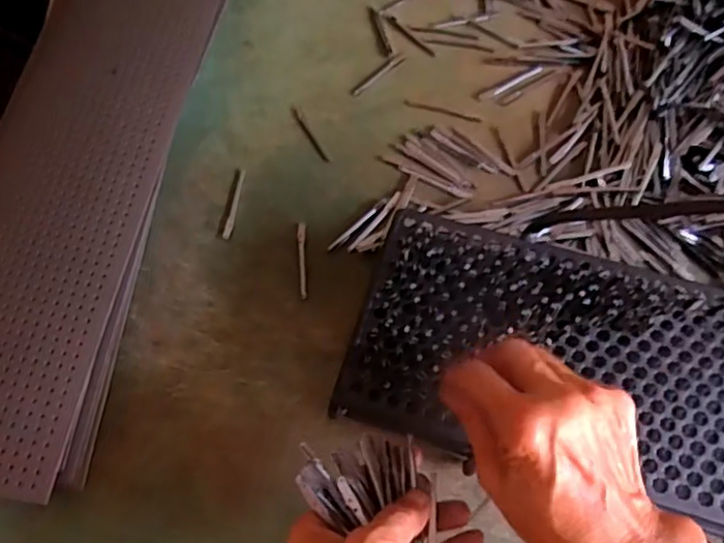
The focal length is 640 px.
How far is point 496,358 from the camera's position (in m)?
0.310

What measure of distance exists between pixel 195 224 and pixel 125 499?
216mm

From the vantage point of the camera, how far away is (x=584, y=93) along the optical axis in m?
0.562

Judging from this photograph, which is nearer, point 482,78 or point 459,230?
point 459,230

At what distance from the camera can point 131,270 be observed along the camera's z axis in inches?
18.79

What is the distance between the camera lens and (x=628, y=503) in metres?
0.284

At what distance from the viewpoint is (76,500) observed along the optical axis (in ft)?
1.378

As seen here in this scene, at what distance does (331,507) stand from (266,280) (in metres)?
0.214

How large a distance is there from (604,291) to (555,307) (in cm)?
3.3

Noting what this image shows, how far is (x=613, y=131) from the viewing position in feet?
1.766

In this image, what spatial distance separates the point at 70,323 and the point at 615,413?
1.183 feet

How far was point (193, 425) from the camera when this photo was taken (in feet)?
1.465

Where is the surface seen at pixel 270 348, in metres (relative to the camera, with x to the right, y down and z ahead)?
(-0.068, 0.057, 0.471)

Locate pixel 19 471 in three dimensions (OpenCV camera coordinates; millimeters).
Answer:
(-226, 132, 411)

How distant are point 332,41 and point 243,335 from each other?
301mm

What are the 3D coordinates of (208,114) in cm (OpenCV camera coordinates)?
(-13.9, -14.2, 57.2)

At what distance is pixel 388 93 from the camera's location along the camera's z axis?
1.882 feet

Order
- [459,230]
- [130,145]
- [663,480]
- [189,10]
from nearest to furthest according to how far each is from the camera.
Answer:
[663,480] < [459,230] < [130,145] < [189,10]

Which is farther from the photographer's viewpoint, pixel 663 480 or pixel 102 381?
pixel 102 381

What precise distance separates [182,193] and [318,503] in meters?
0.304

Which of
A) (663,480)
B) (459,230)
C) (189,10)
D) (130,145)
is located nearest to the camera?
(663,480)

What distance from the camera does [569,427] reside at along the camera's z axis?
0.275m

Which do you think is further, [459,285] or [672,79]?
[672,79]
